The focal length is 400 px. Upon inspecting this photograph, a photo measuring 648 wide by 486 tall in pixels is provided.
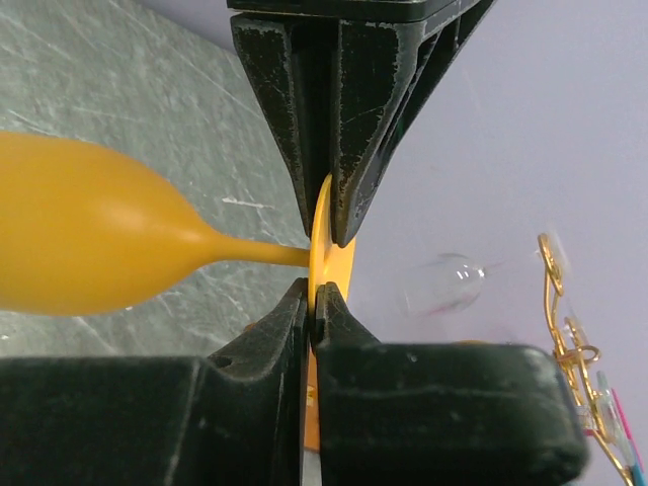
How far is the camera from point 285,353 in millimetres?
80

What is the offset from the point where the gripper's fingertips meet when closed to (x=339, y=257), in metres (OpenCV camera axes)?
(0.007, -0.009, 0.020)

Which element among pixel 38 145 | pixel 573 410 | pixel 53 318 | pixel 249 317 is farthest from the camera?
pixel 249 317

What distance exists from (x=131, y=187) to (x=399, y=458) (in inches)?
5.76

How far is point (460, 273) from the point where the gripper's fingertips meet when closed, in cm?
32.0

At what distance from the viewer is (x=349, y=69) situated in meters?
0.106

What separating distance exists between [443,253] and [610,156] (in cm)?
25.7

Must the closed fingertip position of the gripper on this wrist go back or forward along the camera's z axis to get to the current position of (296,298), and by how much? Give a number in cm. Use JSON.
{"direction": "back", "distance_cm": 2.9}

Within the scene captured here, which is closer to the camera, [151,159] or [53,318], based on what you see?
[53,318]

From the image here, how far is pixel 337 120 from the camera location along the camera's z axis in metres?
0.119

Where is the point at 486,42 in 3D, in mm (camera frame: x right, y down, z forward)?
(233, -298, 594)

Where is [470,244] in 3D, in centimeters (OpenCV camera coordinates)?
(21.4, 0.7, 61.3)

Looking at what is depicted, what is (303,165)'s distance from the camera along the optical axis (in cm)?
13.6

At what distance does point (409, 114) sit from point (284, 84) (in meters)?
0.052

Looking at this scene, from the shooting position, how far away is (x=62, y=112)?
387 millimetres

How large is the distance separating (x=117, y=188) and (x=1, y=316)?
23.9 centimetres

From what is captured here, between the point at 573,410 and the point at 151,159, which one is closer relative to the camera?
the point at 573,410

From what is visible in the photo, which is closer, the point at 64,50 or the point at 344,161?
the point at 344,161

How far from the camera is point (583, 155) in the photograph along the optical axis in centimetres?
53.2

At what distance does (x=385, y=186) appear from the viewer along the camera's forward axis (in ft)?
2.260

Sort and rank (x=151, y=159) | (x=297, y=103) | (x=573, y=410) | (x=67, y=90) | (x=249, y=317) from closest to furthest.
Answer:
(x=573, y=410) → (x=297, y=103) → (x=67, y=90) → (x=151, y=159) → (x=249, y=317)

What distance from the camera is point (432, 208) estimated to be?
0.645 m

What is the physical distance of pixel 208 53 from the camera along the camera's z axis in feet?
2.021

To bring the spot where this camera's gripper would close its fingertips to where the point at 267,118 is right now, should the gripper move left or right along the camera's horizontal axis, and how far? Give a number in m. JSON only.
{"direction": "left", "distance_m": 0.018}

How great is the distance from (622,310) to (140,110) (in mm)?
651

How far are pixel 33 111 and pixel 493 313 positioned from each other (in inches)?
24.13

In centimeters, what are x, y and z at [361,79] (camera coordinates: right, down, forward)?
(0.8, -4.3, 10.6)
